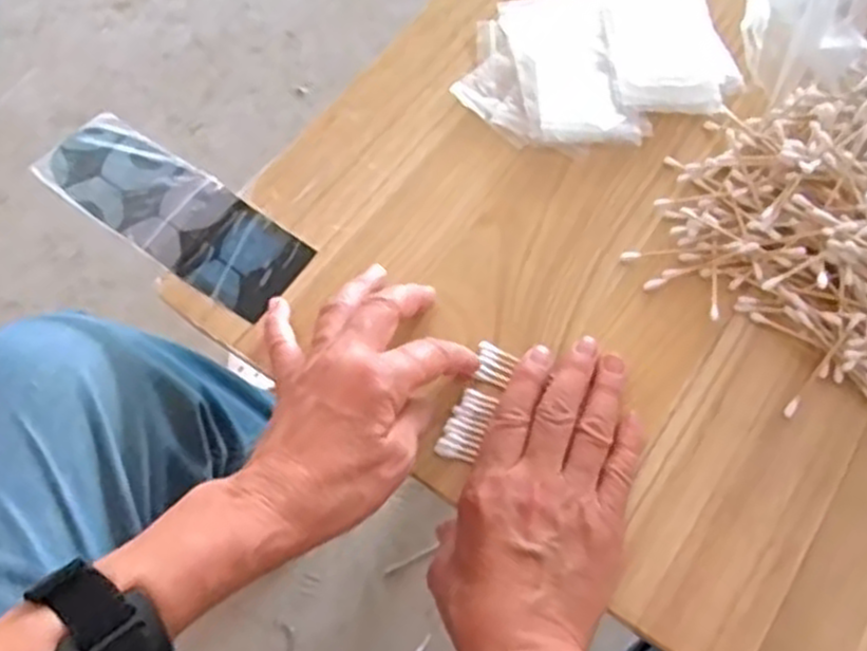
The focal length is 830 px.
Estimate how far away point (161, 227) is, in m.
0.511
